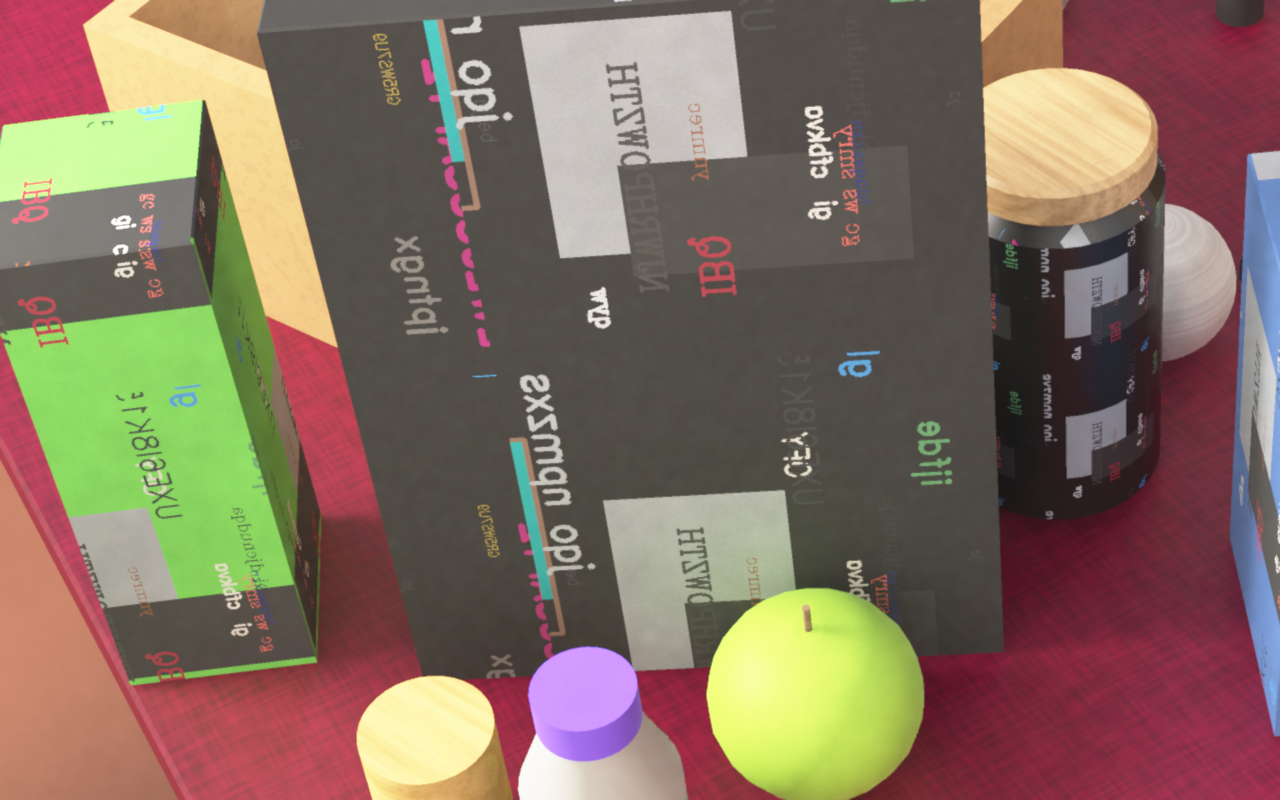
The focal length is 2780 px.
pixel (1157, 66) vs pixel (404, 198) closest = Pixel (404, 198).
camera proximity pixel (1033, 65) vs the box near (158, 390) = The box near (158, 390).
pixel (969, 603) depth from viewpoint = 36 in.
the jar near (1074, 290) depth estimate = 35 in.
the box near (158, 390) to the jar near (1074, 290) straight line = 11 in.
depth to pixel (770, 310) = 32 in.
